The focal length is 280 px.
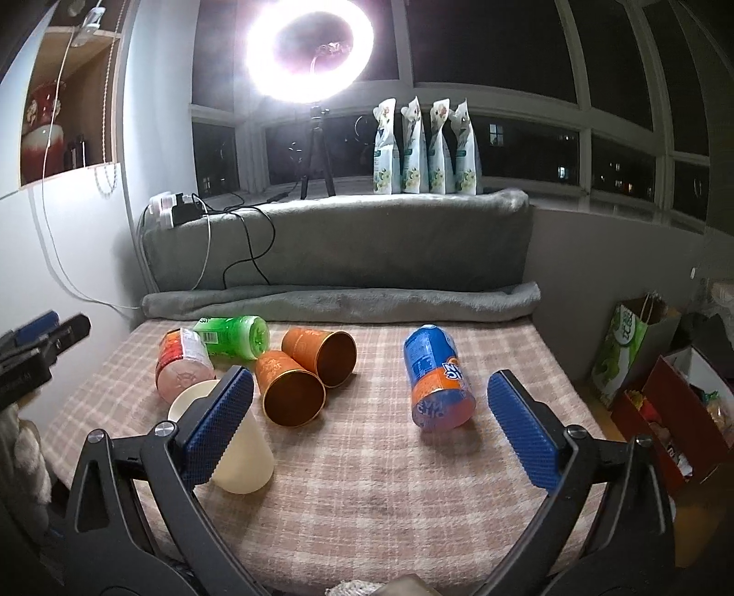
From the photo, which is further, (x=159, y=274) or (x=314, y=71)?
(x=159, y=274)

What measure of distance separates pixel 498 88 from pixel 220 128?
1177 mm

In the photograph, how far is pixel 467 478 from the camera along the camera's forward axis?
0.200m

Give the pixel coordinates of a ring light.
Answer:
(305, 51)

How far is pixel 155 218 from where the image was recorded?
46.3 centimetres

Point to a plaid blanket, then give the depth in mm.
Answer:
[390,482], 209 mm

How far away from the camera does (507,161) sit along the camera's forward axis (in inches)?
41.21

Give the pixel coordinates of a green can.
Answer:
[232,337]

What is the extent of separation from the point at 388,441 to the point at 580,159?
144.4 centimetres

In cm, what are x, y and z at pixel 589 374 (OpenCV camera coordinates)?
(56.6, 21.6, 53.6)

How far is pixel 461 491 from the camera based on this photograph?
0.622 ft

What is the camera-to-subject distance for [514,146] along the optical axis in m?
1.011

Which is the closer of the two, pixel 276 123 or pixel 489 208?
pixel 489 208

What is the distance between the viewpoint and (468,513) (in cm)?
16.8

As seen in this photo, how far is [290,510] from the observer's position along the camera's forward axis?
0.181 meters

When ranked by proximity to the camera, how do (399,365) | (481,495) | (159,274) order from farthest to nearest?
(159,274) > (399,365) > (481,495)

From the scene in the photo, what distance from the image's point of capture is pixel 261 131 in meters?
1.065

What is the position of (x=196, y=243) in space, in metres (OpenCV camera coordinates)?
(-0.349, -0.095, 0.493)

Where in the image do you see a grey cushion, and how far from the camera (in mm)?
(340, 248), 471 mm

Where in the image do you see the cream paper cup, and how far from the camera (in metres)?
[241, 452], 0.180 metres

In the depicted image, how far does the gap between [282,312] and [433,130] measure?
1.583ft

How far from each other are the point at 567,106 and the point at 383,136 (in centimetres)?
106.8
